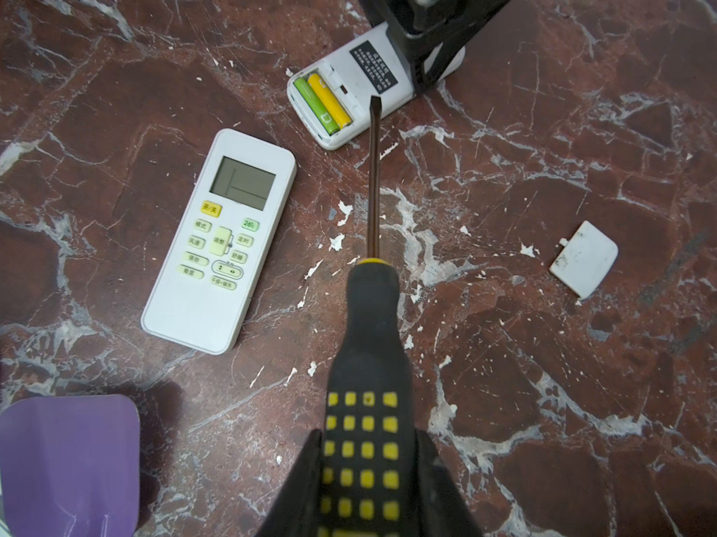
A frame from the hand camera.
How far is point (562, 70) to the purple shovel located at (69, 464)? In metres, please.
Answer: 0.429 m
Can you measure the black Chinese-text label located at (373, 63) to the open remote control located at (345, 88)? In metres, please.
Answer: 0.027 m
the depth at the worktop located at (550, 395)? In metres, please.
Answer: 0.210 m
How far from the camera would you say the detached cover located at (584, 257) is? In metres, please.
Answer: 0.221 m
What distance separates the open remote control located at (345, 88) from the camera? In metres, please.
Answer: 0.213 m
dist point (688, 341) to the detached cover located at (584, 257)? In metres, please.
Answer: 0.101 m
